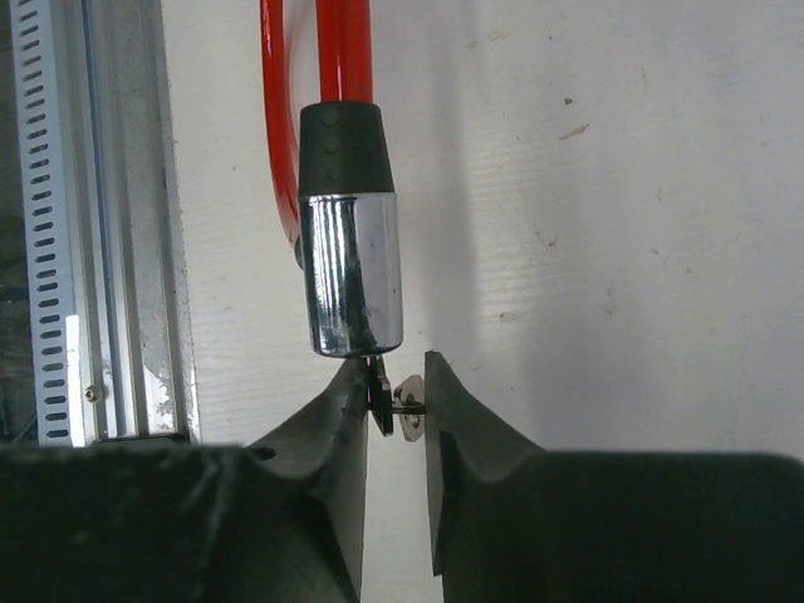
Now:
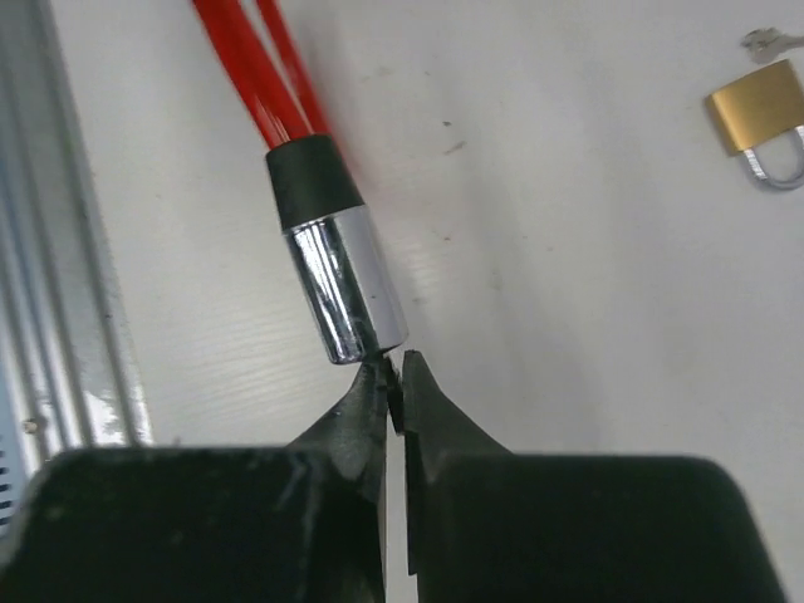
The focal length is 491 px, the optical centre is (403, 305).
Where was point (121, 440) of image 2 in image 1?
[170, 423]
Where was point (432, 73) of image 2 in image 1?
[557, 37]
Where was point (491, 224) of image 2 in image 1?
[611, 230]
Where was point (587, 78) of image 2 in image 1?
[774, 43]
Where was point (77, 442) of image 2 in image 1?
[130, 417]
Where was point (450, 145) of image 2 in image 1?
[569, 127]
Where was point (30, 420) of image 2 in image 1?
[93, 387]
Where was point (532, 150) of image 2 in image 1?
[678, 139]
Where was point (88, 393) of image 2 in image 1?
[147, 369]
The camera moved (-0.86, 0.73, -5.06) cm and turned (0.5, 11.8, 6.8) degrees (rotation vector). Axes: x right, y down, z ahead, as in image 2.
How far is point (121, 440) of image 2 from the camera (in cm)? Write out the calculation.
Match in image 1: (170, 423)
Lens distortion: small
With the camera's turn undone = (170, 423) rotated by (-0.5, -11.8, -6.8) degrees = (49, 480)
Parallax in x = 49 - 121 = -72 px
Pixels from centre = 49 - 403 = -354 px
Depth = (focal length · move right - pixels from centre · move ahead) / parallax = (491 · (-0.86) - (-354) · (-5.06)) / (-72) = (-422.26 - 1791.24) / (-72) = -2213.5 / (-72) = 30.7 cm
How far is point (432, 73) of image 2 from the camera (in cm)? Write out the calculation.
Match in image 1: (557, 37)
Lens distortion: small
With the camera's turn undone = (557, 37) rotated by (-0.5, -11.8, -6.8) degrees = (420, 42)
Parallax in y = 42 - 73 = -31 px
Pixels from centre = 42 - 305 = -263 px
Depth = (focal length · move down - pixels from centre · move ahead) / parallax = (491 · 0.73 - (-263) · (-5.06)) / (-31) = (358.43 - 1330.78) / (-31) = -972.35 / (-31) = 31.4 cm
